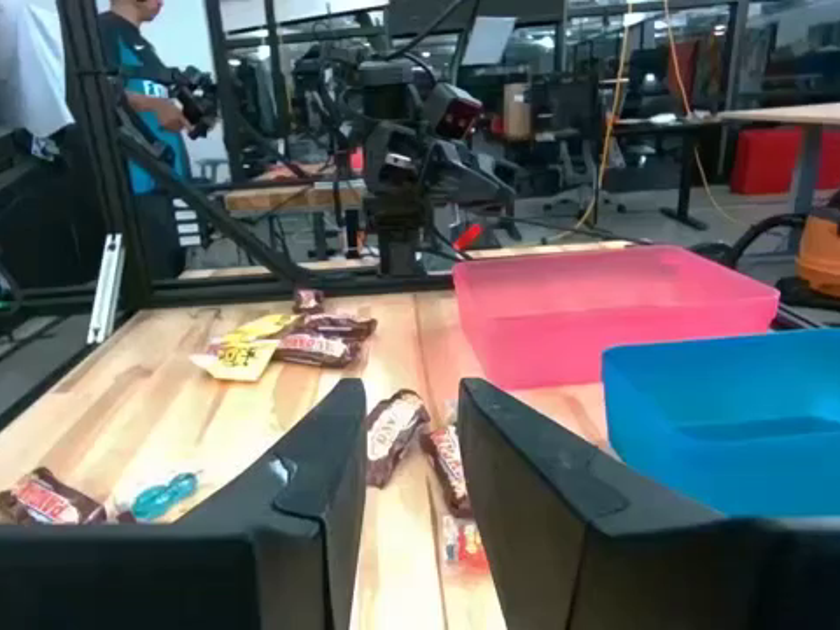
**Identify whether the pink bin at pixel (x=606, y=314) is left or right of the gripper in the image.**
right

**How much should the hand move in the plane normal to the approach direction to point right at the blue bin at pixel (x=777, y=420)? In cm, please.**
28.8 cm right and 16.5 cm down

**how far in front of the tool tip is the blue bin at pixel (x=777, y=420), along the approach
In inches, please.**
10.5 in

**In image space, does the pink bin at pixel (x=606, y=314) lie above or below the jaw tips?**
above

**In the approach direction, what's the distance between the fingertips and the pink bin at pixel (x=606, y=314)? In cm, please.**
34.0 cm

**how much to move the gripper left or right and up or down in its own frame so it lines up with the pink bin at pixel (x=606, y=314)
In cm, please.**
18.0 cm right and 10.9 cm down

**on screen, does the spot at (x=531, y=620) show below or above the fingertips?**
below

